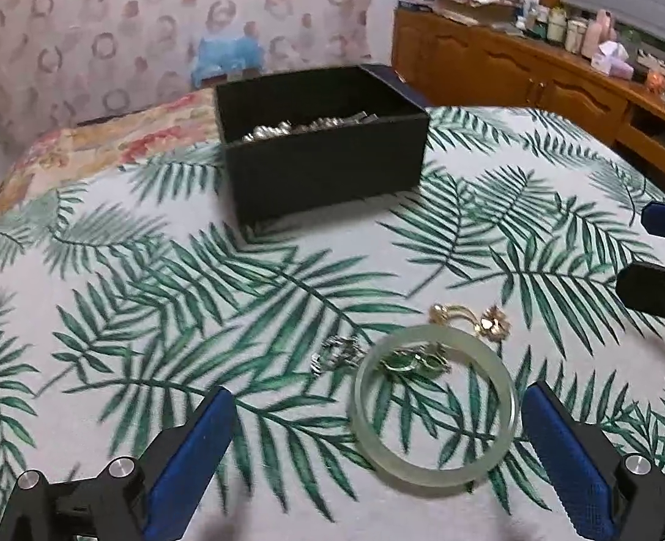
> Assess if the spot at (381, 393) is at a larger distance from the camera than the spot at (585, 124). (Y/N)
N
> The spot at (381, 393) is how far from the spot at (193, 396)?
Around 83 mm.
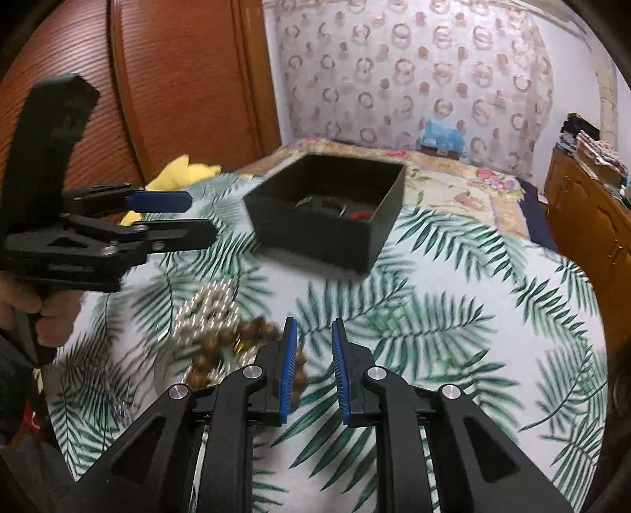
> Assess if the spot at (302, 413) is at a larger distance from the camera than the spot at (143, 318). (Y/N)
N
> The spot at (258, 371) is how far from the spot at (218, 287)?
Around 141 mm.
